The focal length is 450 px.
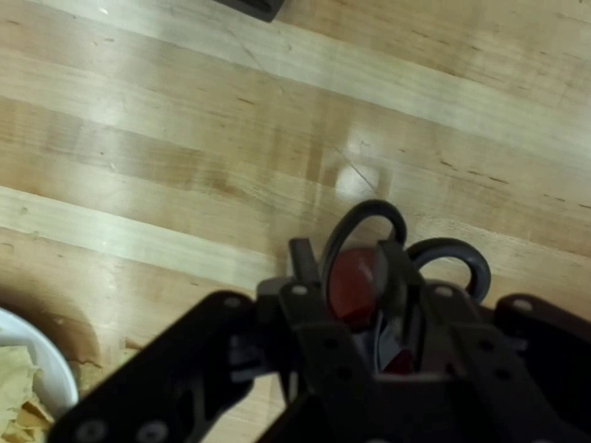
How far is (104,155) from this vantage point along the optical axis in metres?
0.255

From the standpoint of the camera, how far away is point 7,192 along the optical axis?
25.8 centimetres

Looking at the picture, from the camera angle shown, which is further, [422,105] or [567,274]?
[567,274]

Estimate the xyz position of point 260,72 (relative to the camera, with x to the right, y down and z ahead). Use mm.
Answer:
(-19, -82, 246)

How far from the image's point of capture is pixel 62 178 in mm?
258

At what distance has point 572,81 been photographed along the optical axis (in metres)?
0.261

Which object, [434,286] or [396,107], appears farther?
[396,107]

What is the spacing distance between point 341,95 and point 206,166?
0.284ft

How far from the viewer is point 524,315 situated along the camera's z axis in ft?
0.389

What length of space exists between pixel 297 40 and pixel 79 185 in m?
0.150

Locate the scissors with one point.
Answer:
[372, 207]

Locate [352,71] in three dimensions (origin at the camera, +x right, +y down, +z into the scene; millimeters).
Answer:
(31, -83, 250)

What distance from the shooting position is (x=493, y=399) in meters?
0.081

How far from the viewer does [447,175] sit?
27.4 centimetres

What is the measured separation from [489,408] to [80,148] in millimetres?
245

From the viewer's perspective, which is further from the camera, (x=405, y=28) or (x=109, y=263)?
(x=109, y=263)

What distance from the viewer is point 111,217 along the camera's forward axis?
0.268 metres

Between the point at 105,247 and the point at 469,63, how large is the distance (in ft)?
0.777
